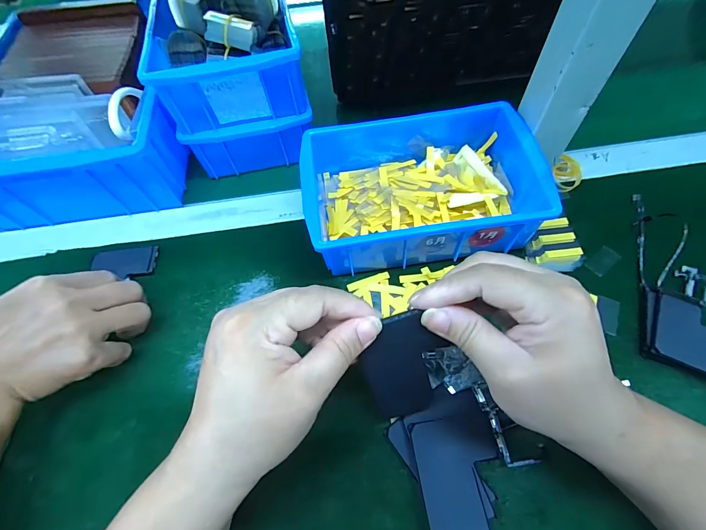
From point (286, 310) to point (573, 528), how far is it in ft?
0.76

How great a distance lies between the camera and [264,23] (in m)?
0.33

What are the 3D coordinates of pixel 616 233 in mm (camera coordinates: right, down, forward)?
(256, -31, 320)

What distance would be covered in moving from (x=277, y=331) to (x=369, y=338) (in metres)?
0.05

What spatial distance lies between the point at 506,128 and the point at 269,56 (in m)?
0.22

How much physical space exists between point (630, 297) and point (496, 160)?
17.3 cm

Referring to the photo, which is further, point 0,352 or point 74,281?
point 74,281

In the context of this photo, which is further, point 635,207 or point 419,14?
point 635,207

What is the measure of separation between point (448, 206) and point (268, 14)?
0.822 feet

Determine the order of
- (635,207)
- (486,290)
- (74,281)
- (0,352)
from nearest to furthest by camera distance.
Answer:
(486,290) < (0,352) < (74,281) < (635,207)

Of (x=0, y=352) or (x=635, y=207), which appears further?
(x=635, y=207)

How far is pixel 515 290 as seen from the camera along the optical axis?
0.15 metres

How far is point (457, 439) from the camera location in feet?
0.75

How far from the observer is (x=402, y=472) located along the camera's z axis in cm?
22.8

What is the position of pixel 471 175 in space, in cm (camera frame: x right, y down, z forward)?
(11.6, -8.7, 32.8)

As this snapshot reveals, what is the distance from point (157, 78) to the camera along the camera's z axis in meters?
0.28

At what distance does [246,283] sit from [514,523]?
27.4 centimetres

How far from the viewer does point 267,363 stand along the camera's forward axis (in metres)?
0.15

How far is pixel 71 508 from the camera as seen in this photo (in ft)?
0.78

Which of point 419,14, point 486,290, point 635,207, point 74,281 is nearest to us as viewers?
point 486,290

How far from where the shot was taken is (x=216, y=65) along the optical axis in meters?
0.29

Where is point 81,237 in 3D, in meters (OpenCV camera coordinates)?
(-0.277, -0.027, 0.358)

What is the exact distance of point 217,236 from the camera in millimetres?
349
